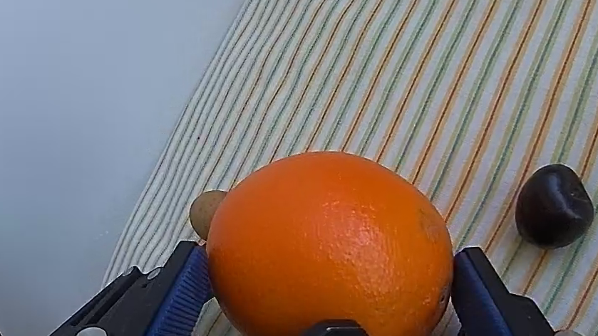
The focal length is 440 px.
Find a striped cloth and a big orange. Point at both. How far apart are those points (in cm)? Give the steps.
Striped cloth: pixel (462, 35), depth ~ 16.0 cm
Big orange: pixel (316, 237), depth ~ 9.6 cm
Difference across the image ~ 8.3 cm
Depth difference = 16.0 - 9.6 = 6.4 cm
Straight-line distance = sqrt(difference across the image**2 + depth difference**2) = sqrt(8.3**2 + 6.4**2) = 10.5 cm
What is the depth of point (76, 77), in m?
0.21
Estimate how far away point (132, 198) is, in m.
0.26
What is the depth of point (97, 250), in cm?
26.0
